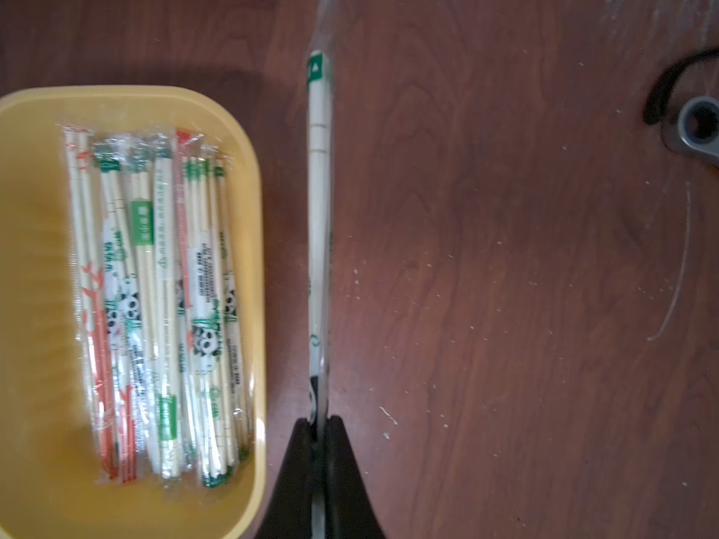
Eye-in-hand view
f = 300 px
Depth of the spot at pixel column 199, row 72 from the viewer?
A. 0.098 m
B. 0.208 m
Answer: B. 0.208 m
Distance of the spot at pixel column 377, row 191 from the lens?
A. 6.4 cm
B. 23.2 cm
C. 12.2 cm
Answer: B. 23.2 cm
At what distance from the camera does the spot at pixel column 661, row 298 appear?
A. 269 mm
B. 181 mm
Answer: A. 269 mm
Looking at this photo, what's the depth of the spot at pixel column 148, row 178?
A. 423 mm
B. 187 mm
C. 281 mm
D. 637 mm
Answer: B. 187 mm
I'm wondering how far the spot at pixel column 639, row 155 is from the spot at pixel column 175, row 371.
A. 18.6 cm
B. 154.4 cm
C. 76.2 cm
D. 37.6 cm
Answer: D. 37.6 cm
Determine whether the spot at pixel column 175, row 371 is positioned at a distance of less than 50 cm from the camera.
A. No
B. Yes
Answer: B. Yes
